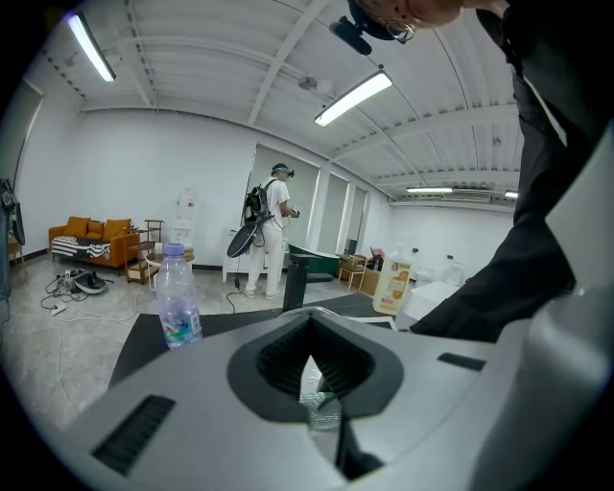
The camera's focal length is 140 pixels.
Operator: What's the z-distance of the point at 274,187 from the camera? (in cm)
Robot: roughly 158.4 cm
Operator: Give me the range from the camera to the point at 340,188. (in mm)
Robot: roughly 3469 mm
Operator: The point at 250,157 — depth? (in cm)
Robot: roughly 230.8 cm
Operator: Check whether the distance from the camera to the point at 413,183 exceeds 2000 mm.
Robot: yes
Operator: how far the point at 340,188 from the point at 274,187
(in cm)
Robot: roughly 236.2 cm
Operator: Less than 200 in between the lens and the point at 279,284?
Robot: yes
